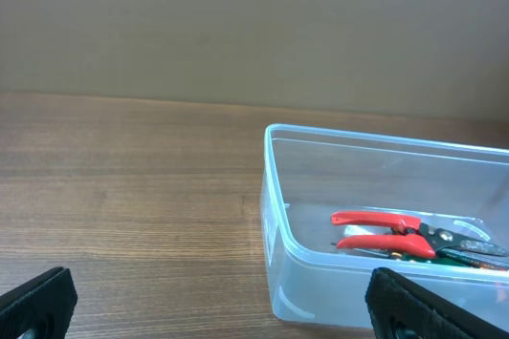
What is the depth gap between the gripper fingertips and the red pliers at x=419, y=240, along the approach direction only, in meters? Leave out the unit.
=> 0.181
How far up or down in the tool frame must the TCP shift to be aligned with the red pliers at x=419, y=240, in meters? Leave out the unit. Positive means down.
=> 0.127
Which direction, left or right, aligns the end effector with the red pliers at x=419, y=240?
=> right
